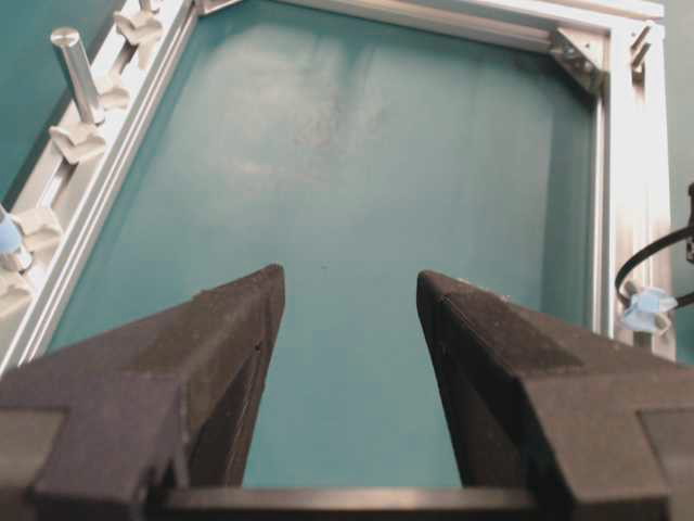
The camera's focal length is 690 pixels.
In camera coordinates, the point at (28, 401) has a depth of 0.072 metres.
The point at (475, 109) appears at a camera distance of 0.398 metres.
Looking at the point at (126, 102) and the point at (401, 447), the camera sits closer to the point at (401, 447).
The point at (368, 177) is at a depth of 0.368 metres.
Ranking the point at (601, 429) and the point at (219, 237) by depth, the farther comes out as the point at (219, 237).
